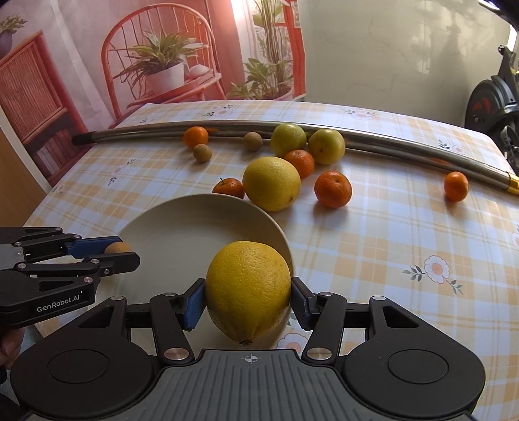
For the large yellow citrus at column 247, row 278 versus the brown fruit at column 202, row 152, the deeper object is the brown fruit.
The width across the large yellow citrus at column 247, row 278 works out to 43 mm.
